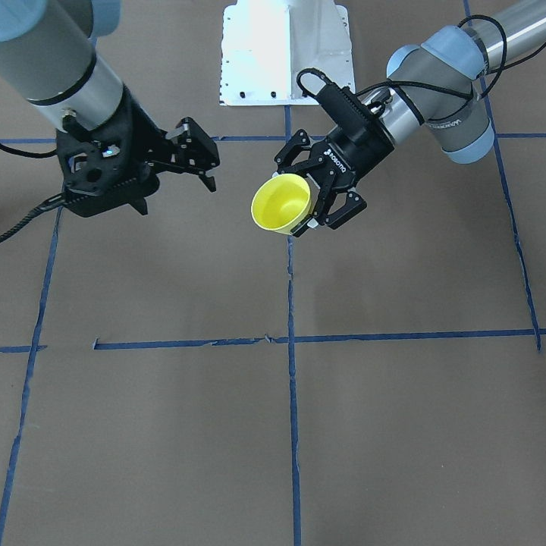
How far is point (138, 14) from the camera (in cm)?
111.1
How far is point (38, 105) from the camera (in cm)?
44.1
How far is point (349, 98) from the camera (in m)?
0.610
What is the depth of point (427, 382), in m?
0.815
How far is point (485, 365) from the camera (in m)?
0.831
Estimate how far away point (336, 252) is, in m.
0.901
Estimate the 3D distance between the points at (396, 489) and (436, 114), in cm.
52.4
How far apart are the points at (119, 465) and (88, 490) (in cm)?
4.9
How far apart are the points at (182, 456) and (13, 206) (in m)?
0.534
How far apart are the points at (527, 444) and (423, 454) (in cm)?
15.8
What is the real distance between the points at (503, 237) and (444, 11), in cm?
56.0
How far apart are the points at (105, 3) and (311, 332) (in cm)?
51.8
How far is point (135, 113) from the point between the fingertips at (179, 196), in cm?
16.1
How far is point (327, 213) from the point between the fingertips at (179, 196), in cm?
19.1
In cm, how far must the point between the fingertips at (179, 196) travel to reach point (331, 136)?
20.8
